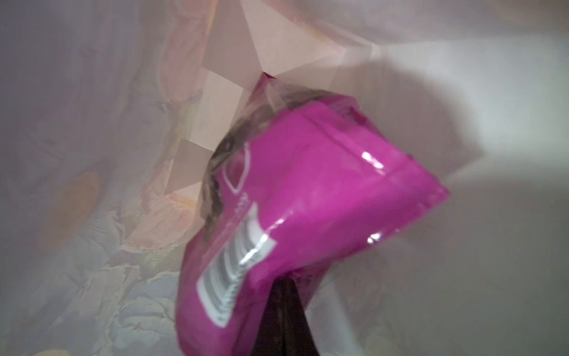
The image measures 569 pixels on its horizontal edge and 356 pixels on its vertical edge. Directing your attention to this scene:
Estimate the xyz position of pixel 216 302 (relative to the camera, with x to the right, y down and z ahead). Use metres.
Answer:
(-0.028, 0.049, 0.083)

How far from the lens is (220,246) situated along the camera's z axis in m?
0.087

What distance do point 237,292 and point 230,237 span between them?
2.1cm

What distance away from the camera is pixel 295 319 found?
70 millimetres

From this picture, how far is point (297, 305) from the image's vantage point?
76 millimetres

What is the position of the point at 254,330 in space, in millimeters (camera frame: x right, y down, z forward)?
(-12, 62, 86)

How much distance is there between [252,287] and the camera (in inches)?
3.25

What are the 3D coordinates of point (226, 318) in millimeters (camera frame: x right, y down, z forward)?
(-23, 55, 83)

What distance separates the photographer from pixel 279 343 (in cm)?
6.1

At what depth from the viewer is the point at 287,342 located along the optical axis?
0.202ft

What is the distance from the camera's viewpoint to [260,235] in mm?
77

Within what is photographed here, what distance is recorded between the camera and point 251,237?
7.9 cm

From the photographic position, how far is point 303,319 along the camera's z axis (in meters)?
0.070
